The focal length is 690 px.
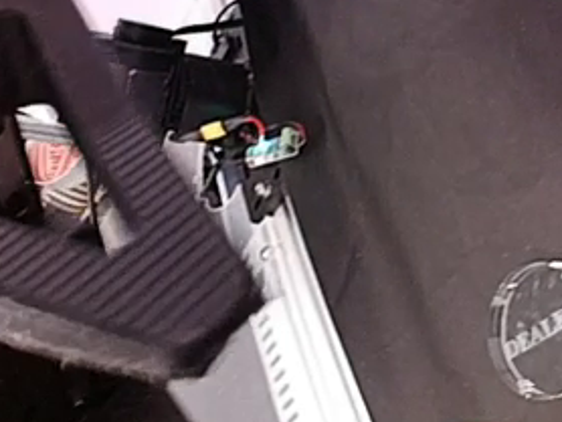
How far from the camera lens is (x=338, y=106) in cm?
44.0

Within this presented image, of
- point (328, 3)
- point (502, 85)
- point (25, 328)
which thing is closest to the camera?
point (25, 328)

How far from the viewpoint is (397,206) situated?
37.8 cm

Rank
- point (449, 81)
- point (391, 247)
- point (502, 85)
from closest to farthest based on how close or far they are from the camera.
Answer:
point (502, 85)
point (449, 81)
point (391, 247)

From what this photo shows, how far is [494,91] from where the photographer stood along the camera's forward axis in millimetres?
320

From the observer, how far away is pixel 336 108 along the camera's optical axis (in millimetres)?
442

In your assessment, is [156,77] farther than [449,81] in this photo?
Yes

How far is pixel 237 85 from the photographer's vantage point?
0.524 m

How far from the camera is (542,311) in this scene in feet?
0.917

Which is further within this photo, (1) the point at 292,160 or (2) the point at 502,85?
(1) the point at 292,160

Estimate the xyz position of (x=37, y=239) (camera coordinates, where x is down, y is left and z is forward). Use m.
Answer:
(0.003, 0.027, 0.074)

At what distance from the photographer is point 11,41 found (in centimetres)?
10.2

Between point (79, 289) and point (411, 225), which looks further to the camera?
point (411, 225)

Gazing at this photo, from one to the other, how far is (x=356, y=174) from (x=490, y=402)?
167 millimetres

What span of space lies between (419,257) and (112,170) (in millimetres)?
291

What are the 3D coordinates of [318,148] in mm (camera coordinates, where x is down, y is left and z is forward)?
(-42, -25, 457)

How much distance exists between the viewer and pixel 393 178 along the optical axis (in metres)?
0.382

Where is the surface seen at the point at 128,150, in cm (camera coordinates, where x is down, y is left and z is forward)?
(-0.7, 1.9, 8.5)

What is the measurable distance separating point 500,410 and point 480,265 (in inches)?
2.76

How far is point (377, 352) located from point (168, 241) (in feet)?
1.056

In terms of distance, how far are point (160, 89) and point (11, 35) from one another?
388 mm

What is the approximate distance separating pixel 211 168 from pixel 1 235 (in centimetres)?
51.7

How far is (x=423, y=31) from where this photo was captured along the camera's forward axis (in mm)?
371
